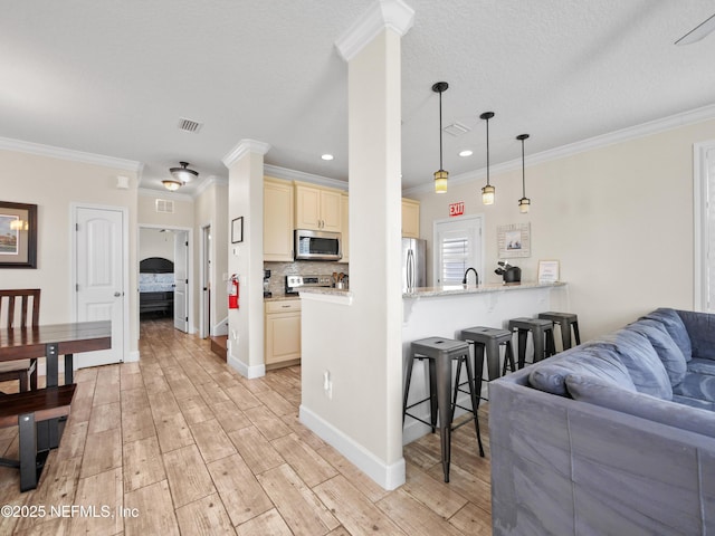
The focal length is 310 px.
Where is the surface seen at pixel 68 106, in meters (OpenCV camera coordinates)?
(-2.58, -1.44, 2.80)

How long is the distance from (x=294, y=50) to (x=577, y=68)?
2037 mm

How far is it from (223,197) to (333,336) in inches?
148

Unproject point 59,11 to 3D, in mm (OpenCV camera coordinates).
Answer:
(-1692, -1457, 1783)

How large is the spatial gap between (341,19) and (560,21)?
1.30 meters

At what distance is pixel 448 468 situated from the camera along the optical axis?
1.81 meters

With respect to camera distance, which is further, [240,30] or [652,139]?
[652,139]

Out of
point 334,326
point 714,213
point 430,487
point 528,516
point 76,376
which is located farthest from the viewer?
point 76,376

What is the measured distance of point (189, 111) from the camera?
289cm

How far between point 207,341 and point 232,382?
2.34m

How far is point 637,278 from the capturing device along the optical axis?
3.23 metres

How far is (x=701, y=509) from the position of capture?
835mm

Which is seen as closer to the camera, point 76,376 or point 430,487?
point 430,487

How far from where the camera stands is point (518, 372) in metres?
1.41

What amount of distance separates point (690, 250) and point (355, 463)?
11.6 ft

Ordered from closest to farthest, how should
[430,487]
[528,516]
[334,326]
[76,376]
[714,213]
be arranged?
[528,516] < [430,487] < [334,326] < [714,213] < [76,376]

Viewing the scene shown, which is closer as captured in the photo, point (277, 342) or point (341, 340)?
point (341, 340)

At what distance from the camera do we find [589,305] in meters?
3.55

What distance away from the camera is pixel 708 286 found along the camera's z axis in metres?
2.85

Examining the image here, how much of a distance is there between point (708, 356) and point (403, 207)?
151 inches

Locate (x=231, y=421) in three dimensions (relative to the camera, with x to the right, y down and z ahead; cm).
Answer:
(-102, 125, 255)

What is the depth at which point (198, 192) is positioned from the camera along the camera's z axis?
5.59 meters

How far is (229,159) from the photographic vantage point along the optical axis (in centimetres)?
404
